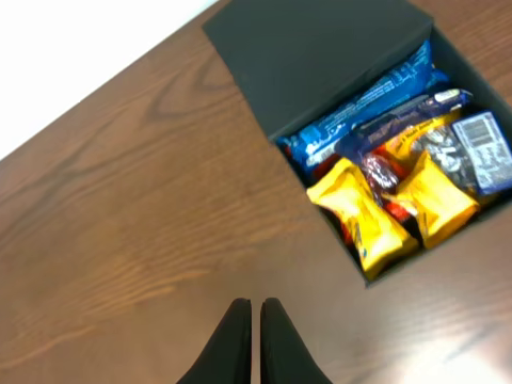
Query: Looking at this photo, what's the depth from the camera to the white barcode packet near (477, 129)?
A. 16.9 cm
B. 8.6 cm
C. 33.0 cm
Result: C
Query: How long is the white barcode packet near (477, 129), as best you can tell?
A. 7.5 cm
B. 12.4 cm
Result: A
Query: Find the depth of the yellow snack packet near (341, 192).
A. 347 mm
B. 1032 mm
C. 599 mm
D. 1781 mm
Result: A
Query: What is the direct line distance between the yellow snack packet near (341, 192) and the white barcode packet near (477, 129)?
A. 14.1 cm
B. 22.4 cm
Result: A
